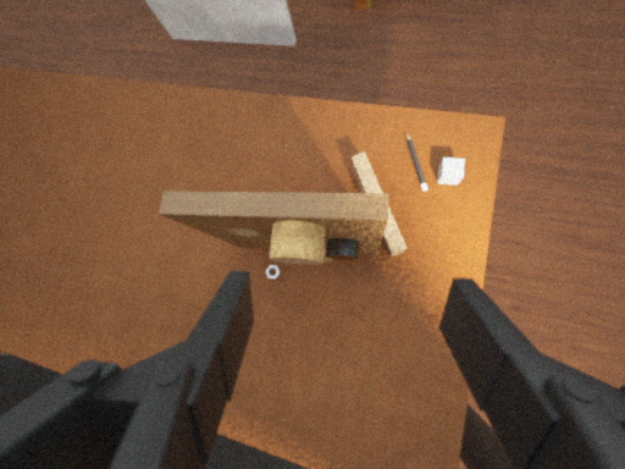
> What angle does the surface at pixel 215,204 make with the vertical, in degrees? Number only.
90
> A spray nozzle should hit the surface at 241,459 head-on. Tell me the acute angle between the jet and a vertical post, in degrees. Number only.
90
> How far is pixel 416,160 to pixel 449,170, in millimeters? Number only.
52
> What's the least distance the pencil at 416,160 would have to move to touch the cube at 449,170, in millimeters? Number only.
17
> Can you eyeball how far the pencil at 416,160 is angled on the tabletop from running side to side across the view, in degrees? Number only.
78
